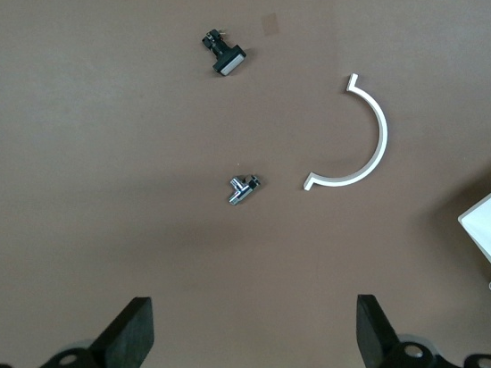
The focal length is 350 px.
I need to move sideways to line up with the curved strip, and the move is 67 millimetres right.
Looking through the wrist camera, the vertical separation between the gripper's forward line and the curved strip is 19 millimetres up.
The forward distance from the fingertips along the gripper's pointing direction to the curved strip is 396 millimetres.
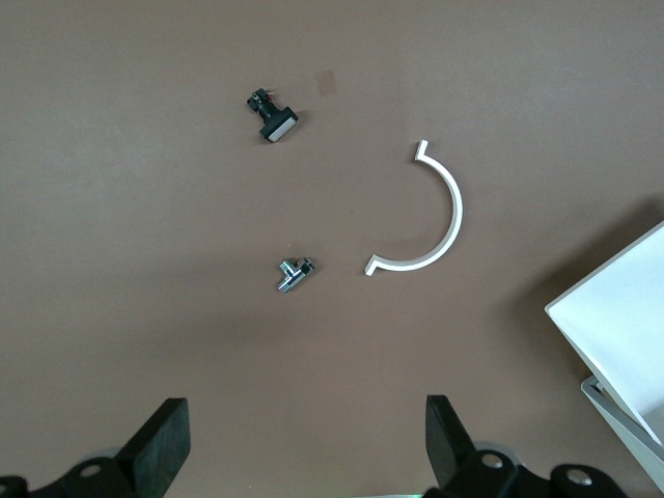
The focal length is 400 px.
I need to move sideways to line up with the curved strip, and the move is 67 millimetres right.
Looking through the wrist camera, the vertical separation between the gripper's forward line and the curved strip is 16 millimetres up.
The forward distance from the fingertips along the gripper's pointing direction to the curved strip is 395 millimetres.
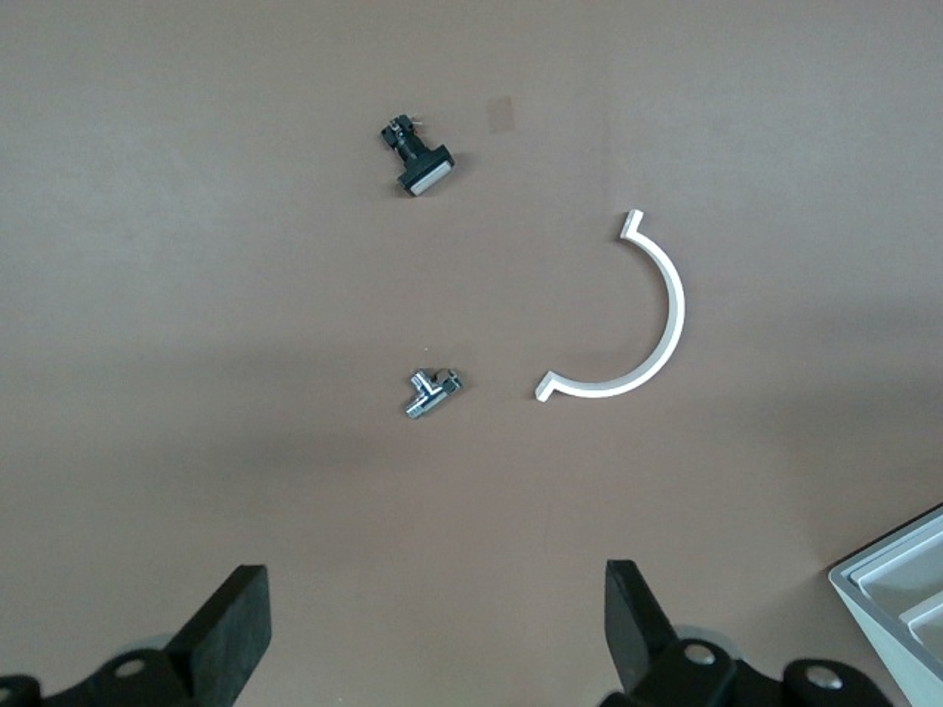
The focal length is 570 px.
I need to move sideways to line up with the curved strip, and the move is 84 millimetres right.
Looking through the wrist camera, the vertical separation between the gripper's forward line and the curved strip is 8 millimetres up.
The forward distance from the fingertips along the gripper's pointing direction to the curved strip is 379 millimetres.
